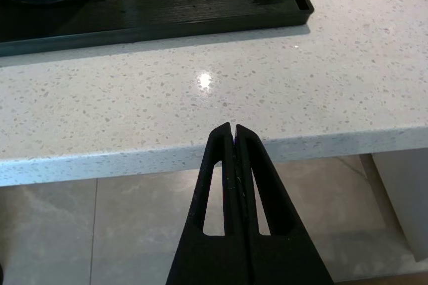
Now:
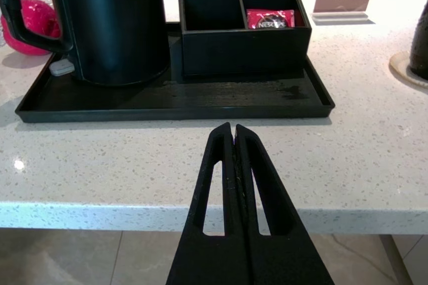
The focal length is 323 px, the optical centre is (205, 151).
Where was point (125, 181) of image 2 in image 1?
[76, 125]
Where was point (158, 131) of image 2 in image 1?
[108, 59]
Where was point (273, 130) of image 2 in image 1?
[244, 45]
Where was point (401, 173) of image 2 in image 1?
[386, 86]
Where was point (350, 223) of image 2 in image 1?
[330, 147]
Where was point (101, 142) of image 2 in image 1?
[41, 80]
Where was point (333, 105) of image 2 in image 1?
[312, 9]
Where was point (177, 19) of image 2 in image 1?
out of view
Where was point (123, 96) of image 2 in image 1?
[60, 17]
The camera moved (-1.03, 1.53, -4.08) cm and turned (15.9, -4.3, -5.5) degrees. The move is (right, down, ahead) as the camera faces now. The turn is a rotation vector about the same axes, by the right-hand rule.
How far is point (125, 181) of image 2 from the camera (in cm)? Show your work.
Match in image 1: (76, 125)
Lens distortion: small
Corrected for the turn = (76, 125) rotated by (-15.9, 4.3, 5.5) degrees = (101, 204)
Shift in x = 101 - 125 = -24 px
Pixels from centre = 101 - 205 = -104 px
Depth = (focal length × move right - pixels from centre × move ahead) / shift = (323 × (-1.03) - (-104) × (-4.08)) / (-24) = (-332.69 - 424.32) / (-24) = -757.01 / (-24) = 31.5 cm
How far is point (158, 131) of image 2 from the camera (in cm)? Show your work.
Match in image 1: (108, 59)
Lens distortion: small
Corrected for the turn = (108, 59) rotated by (-15.9, 4.3, 5.5) degrees = (142, 145)
Shift in x = 142 - 158 = -16 px
Pixels from centre = 142 - 205 = -63 px
Depth = (focal length × move right - pixels from centre × move ahead) / shift = (323 × (-1.03) - (-63) × (-4.08)) / (-16) = (-332.69 - 257.04) / (-16) = -589.73 / (-16) = 36.9 cm
